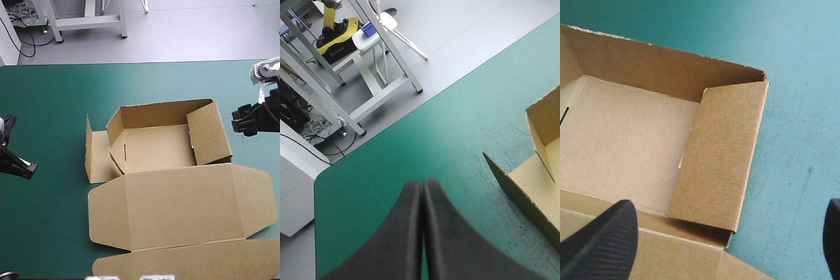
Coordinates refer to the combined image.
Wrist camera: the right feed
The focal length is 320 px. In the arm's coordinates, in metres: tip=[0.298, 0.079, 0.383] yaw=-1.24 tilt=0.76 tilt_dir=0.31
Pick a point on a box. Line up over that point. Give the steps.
Box: at (617, 146)
Spot straight below the gripper: (721, 249)
Gap right in the image: about -0.147 m
Gap up in the image: about 0.144 m
Image right, in the arm's axes = (cos(yaw), sin(yaw)) = (cos(-1.24), sin(-1.24)) = (0.325, -0.946)
Image up, in the arm's axes = (-sin(yaw), cos(yaw)) = (0.946, 0.325)
Move = gap right * image right + gap up * image up = -0.147 * (0.325, -0.946) + 0.144 * (0.946, 0.325) = (0.088, 0.186) m
Target = tip + move = (0.298, 0.079) + (0.088, 0.186) = (0.386, 0.265) m
Distance to move = sqrt(0.088^2 + 0.186^2) = 0.206 m
Lined up already (within 0.02 m)? 0.206 >= 0.02, so no
